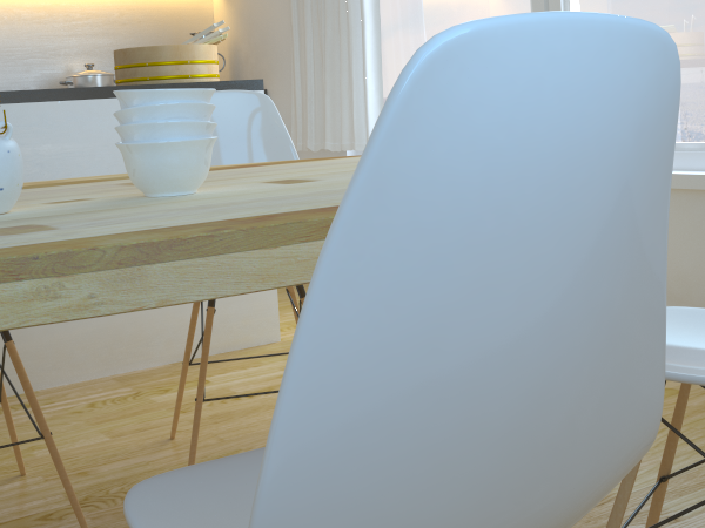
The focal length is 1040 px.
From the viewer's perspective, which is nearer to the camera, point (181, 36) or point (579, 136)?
point (579, 136)

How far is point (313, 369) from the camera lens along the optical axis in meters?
0.71

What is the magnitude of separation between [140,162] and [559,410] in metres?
0.85

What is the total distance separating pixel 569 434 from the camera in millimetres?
848

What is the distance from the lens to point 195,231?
1.05 metres

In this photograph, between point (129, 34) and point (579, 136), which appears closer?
point (579, 136)

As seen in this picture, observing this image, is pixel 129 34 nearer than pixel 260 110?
No

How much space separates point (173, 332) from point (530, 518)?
280 cm

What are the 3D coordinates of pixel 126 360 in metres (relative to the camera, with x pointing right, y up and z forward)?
(-0.75, -0.32, 3.48)

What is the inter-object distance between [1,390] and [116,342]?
107cm

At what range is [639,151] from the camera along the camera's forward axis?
0.79m

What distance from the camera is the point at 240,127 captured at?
108 inches

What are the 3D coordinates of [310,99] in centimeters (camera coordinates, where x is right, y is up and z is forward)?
(-21, 82, 513)

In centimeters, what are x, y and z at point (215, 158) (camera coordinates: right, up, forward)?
(-36, 28, 272)

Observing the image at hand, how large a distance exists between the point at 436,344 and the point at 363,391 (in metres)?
0.06

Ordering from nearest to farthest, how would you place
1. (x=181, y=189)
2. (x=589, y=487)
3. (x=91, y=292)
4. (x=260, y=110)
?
1. (x=589, y=487)
2. (x=91, y=292)
3. (x=181, y=189)
4. (x=260, y=110)

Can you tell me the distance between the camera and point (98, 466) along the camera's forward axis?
2.58 meters

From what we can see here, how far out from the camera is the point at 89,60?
572cm

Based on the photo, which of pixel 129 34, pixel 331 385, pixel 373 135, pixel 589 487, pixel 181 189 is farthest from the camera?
pixel 129 34

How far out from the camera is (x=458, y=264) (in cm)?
72

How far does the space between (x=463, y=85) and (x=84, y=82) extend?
5.08 m

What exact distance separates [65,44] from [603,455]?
207 inches

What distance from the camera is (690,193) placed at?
3.47m
